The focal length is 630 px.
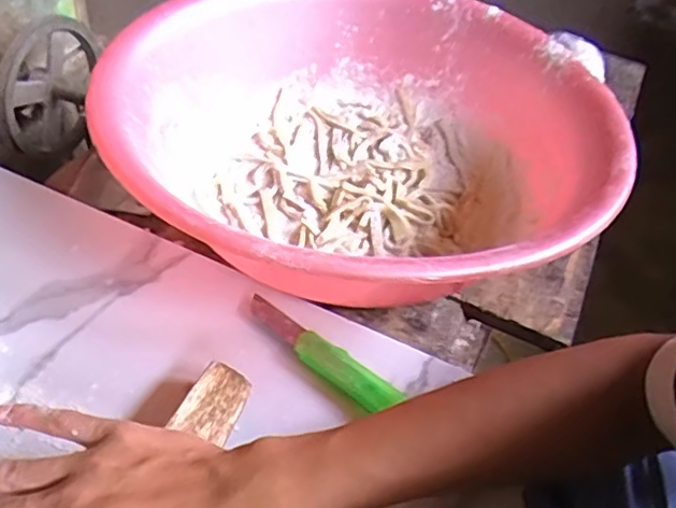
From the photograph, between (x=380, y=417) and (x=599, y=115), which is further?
(x=599, y=115)

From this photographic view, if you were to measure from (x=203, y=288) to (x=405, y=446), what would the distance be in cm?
21.5

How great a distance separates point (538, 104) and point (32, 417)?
0.493 meters

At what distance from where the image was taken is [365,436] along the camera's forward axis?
0.337 metres

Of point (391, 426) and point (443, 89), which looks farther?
point (443, 89)

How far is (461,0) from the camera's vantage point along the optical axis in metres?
0.622

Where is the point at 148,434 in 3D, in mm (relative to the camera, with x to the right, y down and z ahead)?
(-103, 98, 340)

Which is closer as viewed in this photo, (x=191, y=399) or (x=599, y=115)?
(x=191, y=399)

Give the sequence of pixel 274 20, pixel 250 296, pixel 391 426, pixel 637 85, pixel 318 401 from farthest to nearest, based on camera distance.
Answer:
pixel 637 85 → pixel 274 20 → pixel 250 296 → pixel 318 401 → pixel 391 426

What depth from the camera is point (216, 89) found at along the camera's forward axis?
0.603m

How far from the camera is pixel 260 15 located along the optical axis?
0.633 m

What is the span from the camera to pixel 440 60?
65.8cm

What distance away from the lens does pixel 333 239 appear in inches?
20.64

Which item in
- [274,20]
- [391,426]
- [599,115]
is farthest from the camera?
[274,20]

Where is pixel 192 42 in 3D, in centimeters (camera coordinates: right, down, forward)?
(-13.5, -19.6, 58.2)

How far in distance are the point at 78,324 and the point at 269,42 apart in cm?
35.3

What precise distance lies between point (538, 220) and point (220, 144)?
29.9cm

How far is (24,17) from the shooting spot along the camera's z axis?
90.8 cm

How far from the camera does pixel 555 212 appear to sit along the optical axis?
50.0 cm

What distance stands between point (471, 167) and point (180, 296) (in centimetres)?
31.4

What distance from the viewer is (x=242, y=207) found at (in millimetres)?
549

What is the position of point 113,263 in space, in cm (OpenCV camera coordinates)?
(-17.5, 0.7, 48.6)

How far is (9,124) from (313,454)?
0.686 m
